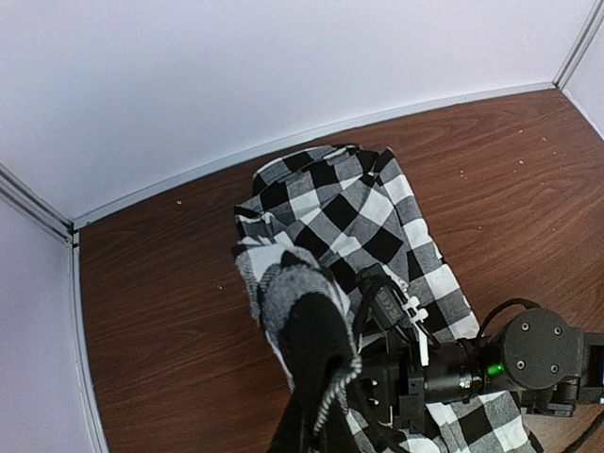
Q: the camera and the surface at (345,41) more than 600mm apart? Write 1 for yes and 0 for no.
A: 0
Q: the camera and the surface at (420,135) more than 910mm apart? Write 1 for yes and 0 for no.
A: 0
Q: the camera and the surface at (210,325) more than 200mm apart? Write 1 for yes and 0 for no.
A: 1
